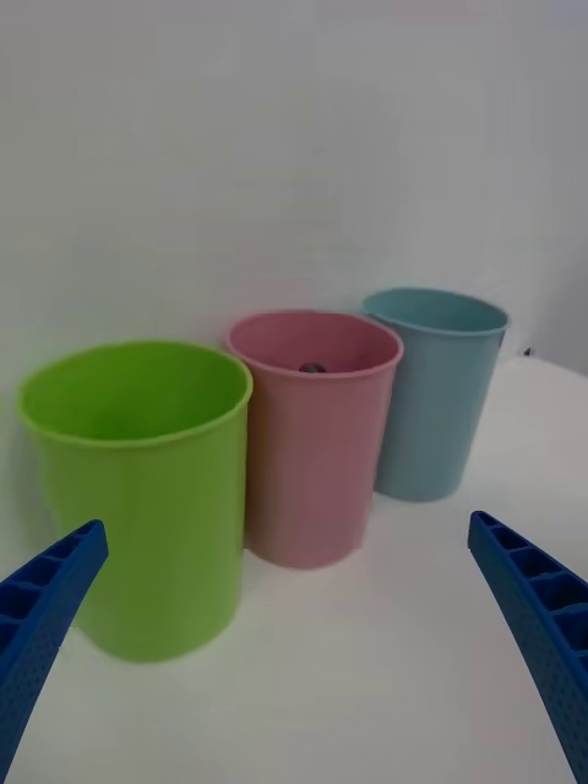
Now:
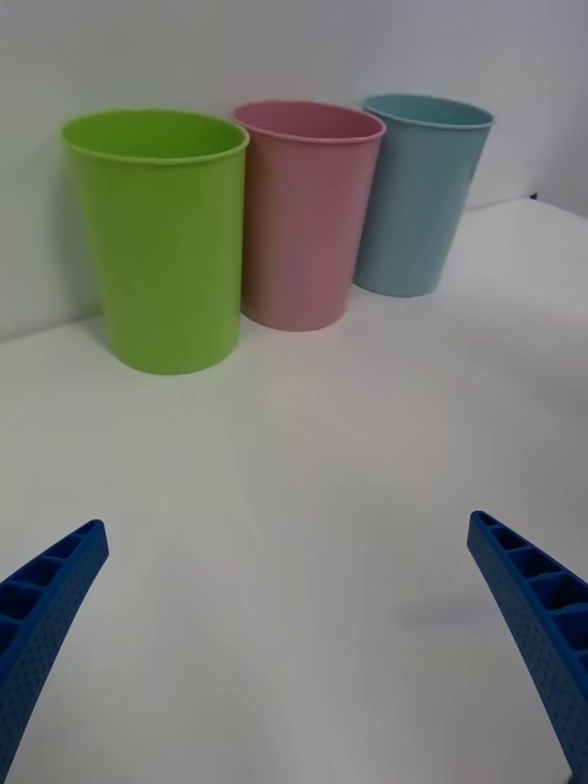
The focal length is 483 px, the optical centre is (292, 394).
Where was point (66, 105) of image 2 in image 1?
[36, 352]
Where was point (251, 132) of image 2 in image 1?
[253, 370]
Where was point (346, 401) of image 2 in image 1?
[387, 683]
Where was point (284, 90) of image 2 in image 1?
[281, 301]
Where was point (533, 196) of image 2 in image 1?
[528, 352]
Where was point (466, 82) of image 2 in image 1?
[459, 268]
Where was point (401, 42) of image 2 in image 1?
[396, 243]
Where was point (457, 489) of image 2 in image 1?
out of view
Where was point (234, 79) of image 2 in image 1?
[228, 299]
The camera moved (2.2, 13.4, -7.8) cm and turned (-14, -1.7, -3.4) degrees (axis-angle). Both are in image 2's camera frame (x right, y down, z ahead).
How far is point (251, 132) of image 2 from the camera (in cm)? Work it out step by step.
In image 1: (253, 370)
Lens distortion: small
Corrected for the turn = (253, 370) rotated by (14, 1.7, 3.4) degrees = (271, 246)
Parallax in y = 246 - 132 = 114 px
Pixels from centre = 246 - 394 = -148 px
Depth = (focal length · move down - pixels from centre · move ahead) / parallax = (483 · 13.4 - (-148) · (-7.8)) / 114 = (6472.2 - 1154.4) / 114 = 5317.8 / 114 = 46.6 cm
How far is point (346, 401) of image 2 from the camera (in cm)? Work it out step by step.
In image 1: (387, 683)
Lens distortion: small
Corrected for the turn = (387, 683) rotated by (14, 1.7, 3.4) degrees = (379, 547)
Parallax in y = 547 - 401 = 146 px
Pixels from centre = 547 - 394 = 153 px
Depth = (focal length · move down - pixels from centre · move ahead) / parallax = (483 · 13.4 - 153 · (-7.8)) / 146 = (6472.2 - (-1193.4)) / 146 = 7665.6 / 146 = 52.5 cm
